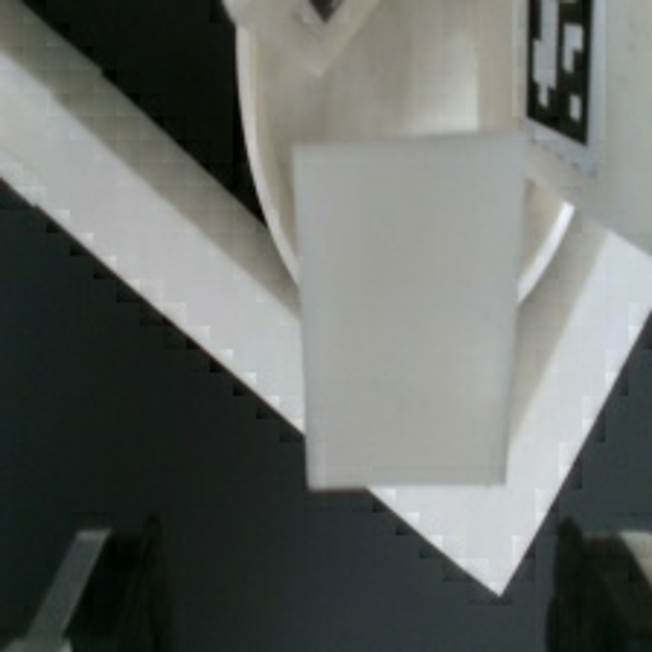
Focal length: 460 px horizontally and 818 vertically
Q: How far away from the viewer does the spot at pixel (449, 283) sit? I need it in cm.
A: That's 7.4 cm.
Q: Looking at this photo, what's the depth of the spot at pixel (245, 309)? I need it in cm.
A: It's about 14.5 cm away.
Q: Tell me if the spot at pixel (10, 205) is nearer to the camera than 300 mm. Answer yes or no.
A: yes
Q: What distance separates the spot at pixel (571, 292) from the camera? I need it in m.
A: The camera is 0.143 m from the spot at pixel (571, 292).
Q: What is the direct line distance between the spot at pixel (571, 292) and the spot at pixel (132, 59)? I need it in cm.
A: Somewhere around 14.9 cm.
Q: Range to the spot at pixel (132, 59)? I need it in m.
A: It's about 0.156 m away.
